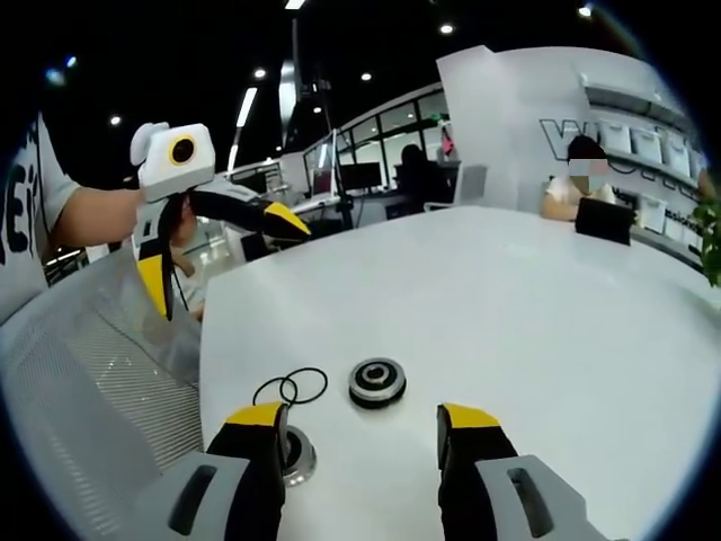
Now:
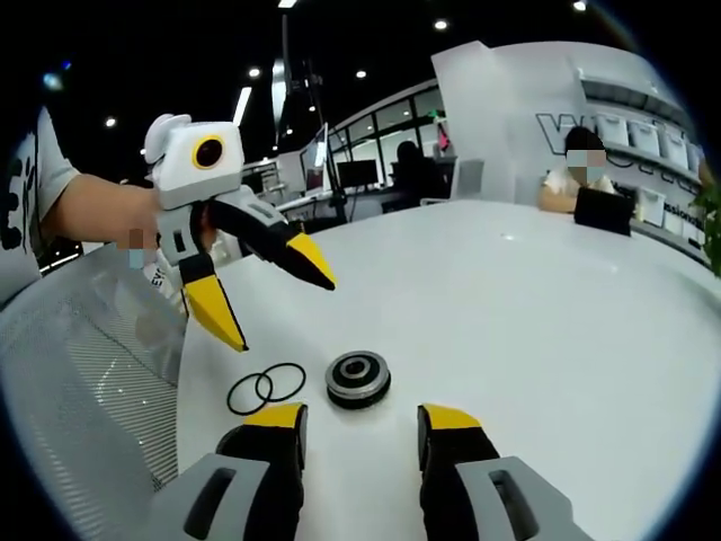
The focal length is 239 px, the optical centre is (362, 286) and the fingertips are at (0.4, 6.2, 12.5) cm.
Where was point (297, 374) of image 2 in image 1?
[320, 378]
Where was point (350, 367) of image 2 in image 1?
[371, 373]
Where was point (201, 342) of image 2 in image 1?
[219, 346]
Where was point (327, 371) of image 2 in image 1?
[349, 375]
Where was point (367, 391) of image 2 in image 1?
[386, 393]
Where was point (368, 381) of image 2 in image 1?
[387, 385]
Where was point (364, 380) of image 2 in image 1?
[383, 384]
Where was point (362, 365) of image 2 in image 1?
[381, 371]
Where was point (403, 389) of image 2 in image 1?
[416, 392]
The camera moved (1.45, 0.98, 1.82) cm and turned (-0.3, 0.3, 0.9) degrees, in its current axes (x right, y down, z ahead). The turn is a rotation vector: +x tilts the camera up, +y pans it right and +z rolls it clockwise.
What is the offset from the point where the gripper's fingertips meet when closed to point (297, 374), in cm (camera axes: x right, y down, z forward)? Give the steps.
Same point in image 1: (320, 378)
Lens distortion: too large to triangulate
Estimated depth ≈ 17.8 cm
Right of the camera ≈ -5.2 cm
Down from the camera ≈ 7.1 cm
From the fingertips = (right, down, depth) - fingertips = (-5.2, 7.1, 17.8) - (0.4, 6.2, 12.5) = (-5.6, 0.9, 5.3) cm
Between the fingers? no
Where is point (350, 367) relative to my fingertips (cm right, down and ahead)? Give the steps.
Same point in image 1: (371, 373)
Lens distortion: small
With the camera's turn undone = (371, 373) rotated by (0.3, -0.3, -0.9) degrees = (371, 371)
Disparity in x = 371 - 350 = 21 px
Pixels from centre = 371 - 362 = 9 px
Depth = (focal length * move right - pixels from centre * move ahead) / disparity = (239 * 1.45 - 9 * 1.82) / 21 = (346.55 - 16.38) / 21 = 330.17 / 21 = 15.7 cm
Right of the camera ≈ -0.8 cm
Down from the camera ≈ 5.6 cm
From the fingertips = (right, down, depth) - fingertips = (-0.8, 5.6, 15.7) - (0.4, 6.2, 12.5) = (-1.2, -0.6, 3.2) cm
Between the fingers? no
